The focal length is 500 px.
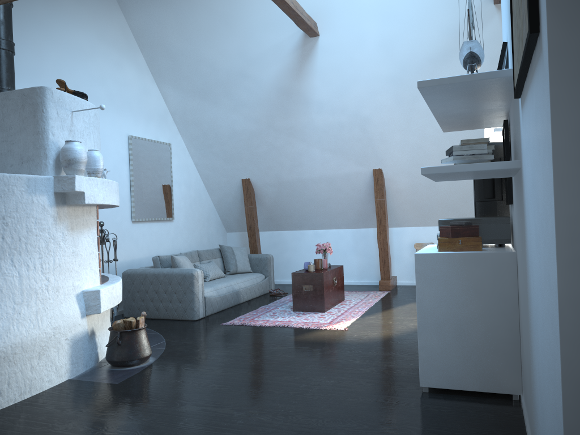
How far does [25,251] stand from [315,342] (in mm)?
2605

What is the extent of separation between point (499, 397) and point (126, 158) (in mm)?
5499

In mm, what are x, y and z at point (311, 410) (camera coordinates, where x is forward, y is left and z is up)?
(3084, -130, -1187)

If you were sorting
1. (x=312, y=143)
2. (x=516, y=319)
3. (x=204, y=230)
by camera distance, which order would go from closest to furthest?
(x=516, y=319) < (x=312, y=143) < (x=204, y=230)

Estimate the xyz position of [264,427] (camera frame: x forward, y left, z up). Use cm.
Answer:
(286, 15, -120)

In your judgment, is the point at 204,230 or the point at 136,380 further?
the point at 204,230

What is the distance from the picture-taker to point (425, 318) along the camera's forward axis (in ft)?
10.8

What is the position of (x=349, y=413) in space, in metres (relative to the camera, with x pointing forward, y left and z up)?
(3.01, -0.36, -1.18)

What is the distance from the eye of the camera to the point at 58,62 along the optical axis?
583 centimetres

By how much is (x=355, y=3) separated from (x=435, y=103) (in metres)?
3.61

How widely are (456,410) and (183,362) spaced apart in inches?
89.5

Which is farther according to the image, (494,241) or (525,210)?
(494,241)

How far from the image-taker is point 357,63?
21.4 ft

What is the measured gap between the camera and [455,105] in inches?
119

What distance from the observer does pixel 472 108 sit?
10.3 feet

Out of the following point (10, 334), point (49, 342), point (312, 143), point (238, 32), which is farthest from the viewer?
point (312, 143)

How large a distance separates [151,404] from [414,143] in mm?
5194

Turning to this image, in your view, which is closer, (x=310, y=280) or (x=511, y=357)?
(x=511, y=357)

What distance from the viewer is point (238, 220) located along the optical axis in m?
9.12

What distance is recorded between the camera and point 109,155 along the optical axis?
21.5 ft

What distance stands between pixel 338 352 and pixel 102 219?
366cm

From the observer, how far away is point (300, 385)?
3.56m

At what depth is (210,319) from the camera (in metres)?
6.08
